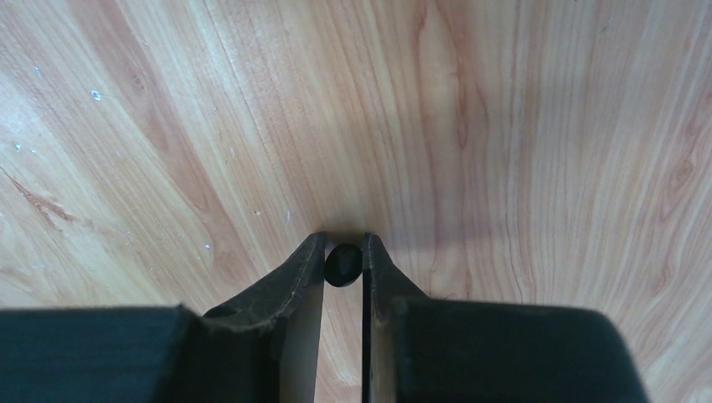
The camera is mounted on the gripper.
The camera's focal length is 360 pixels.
What's the 3D distance the spot at (447, 106) to the spot at (567, 160), in cm? Tell me briefly.
Close to 4.9 centimetres.
Is the spot at (387, 269) more than 5.7 centimetres from where the picture was taken? Answer yes or no.
Yes
From the camera's viewpoint, is the spot at (58, 81) closer in than the spot at (122, 280)? Answer yes or no.
Yes
What's the z-distance of the spot at (177, 197) from the camera, in cm? Answer in a sentence.
It's about 13.8 centimetres away.
